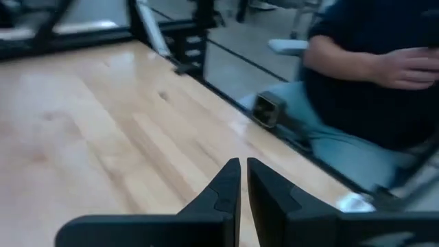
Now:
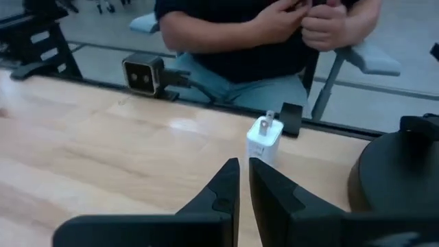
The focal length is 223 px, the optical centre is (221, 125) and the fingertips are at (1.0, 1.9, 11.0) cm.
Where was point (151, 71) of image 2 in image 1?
[274, 109]
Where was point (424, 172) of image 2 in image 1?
out of view
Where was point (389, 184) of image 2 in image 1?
out of view
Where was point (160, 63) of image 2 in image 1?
[284, 106]
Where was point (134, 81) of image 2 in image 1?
[257, 110]
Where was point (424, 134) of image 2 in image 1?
out of view
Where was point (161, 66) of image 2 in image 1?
[283, 109]
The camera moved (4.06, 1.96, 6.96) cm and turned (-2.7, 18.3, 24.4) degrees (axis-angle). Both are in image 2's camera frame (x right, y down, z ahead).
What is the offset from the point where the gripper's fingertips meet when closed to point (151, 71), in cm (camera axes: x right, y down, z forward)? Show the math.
Same point in image 1: (274, 109)
Lens distortion: small
Corrected for the turn = (274, 109) rotated by (2.7, -18.3, -24.4) degrees = (191, 94)
Disparity in x = 191 - 151 = 40 px
Pixels from centre = 191 - 221 = -30 px
Depth = (focal length * move right - pixels from centre * move ahead) / disparity = (223 * 4.06 - (-30) * 6.96) / 40 = (905.38 - (-208.8)) / 40 = 1114.18 / 40 = 27.9 cm
Right of the camera: about -8.8 cm
Down from the camera: about -6.9 cm
From the fingertips = (right, down, depth) - fingertips = (-8.8, -6.9, 27.9) - (1.0, 1.9, 11.0) = (-9.8, -8.8, 16.9) cm
Would the fingertips close on that exact spot? no
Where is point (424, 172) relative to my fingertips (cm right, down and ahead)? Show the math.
Same point in image 1: out of view, so can't triangulate
Depth: about 17.6 cm
Right of the camera: about 16.3 cm
Down from the camera: about 3.7 cm
From the fingertips = (right, down, depth) - fingertips = (16.3, 3.7, 17.6) - (1.0, 1.9, 11.0) = (15.3, 1.8, 6.6) cm
Would the fingertips close on that exact spot? no
